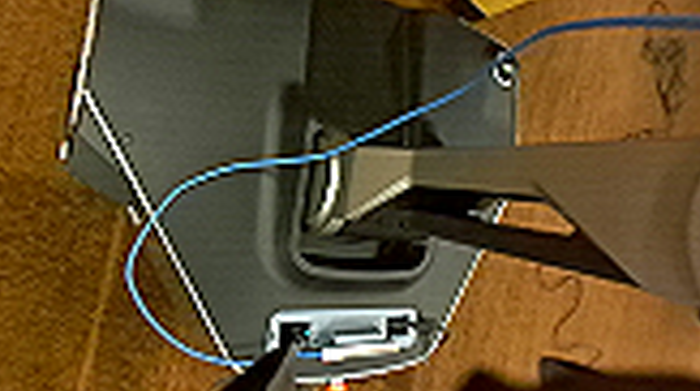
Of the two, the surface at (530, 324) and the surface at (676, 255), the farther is the surface at (530, 324).
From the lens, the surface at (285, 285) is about eighteen inches away.
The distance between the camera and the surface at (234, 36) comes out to eighteen inches.
